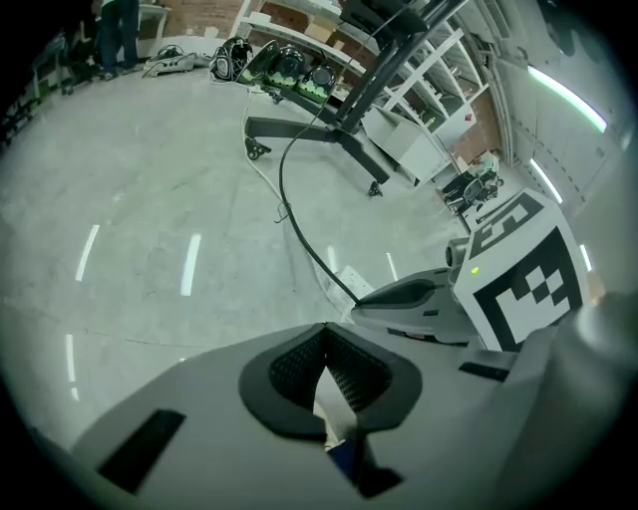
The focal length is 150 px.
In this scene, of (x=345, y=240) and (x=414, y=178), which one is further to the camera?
(x=414, y=178)

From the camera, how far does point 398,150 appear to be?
3.411 ft

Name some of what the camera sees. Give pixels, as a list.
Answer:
- cable (290,214)

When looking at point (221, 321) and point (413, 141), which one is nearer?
point (221, 321)

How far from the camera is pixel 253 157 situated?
36.1cm

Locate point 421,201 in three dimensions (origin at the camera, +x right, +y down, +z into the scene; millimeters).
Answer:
(898, -477, 1196)

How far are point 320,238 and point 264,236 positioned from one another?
0.448 feet

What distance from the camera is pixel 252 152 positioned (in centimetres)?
34.8

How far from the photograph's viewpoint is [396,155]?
3.472 ft

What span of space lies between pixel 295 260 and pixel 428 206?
1.56m

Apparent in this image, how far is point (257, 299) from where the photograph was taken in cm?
24.6

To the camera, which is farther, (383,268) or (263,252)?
(383,268)

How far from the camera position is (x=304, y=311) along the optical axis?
0.28 m

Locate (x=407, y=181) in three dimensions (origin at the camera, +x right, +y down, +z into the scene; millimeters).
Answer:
(797, -683, 1239)

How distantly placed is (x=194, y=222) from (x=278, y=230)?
172mm

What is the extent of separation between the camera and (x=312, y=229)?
37.3 centimetres

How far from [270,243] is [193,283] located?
0.16 meters

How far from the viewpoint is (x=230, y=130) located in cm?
37.9
